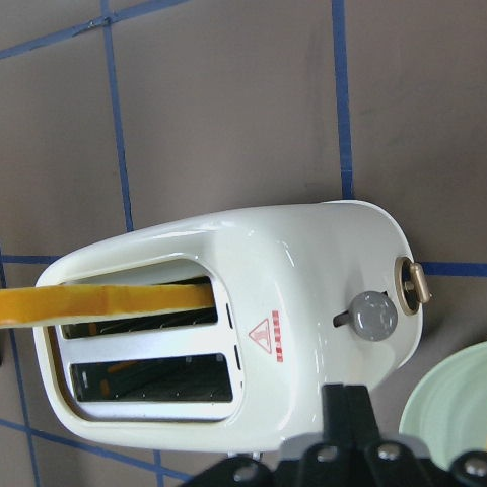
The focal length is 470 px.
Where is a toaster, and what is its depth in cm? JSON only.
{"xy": [318, 284], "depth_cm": 21.9}
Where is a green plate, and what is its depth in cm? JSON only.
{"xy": [450, 408], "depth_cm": 35.8}
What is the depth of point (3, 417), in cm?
66.5
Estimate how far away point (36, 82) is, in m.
0.52
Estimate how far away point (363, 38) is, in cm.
34.7
